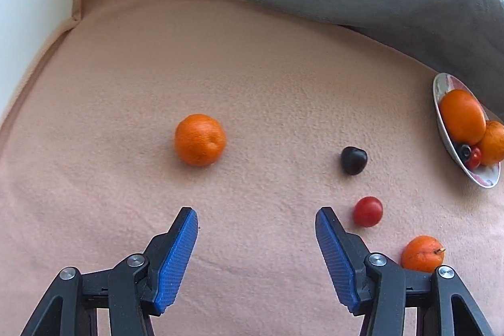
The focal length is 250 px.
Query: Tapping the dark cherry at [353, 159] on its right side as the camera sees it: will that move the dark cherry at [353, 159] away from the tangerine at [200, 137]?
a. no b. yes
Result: a
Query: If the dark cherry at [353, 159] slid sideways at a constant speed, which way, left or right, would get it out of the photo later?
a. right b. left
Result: b
